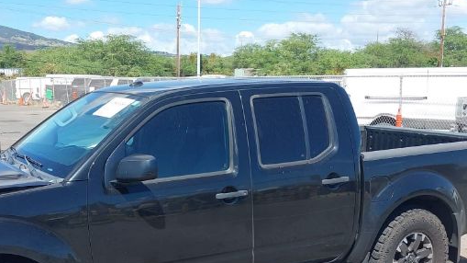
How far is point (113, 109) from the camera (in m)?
4.496
